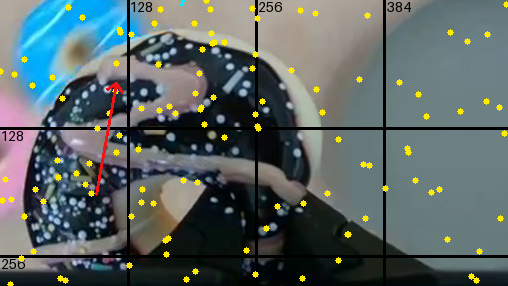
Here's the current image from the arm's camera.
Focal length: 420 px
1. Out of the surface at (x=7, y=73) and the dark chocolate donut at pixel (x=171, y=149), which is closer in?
The dark chocolate donut at pixel (x=171, y=149).
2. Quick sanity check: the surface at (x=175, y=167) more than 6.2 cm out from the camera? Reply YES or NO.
YES.
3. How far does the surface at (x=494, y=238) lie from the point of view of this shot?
28.3 cm.
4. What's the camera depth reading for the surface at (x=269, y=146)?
8.6 cm.
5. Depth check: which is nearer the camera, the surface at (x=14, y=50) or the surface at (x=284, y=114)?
The surface at (x=284, y=114).
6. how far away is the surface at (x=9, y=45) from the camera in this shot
26.0 cm.
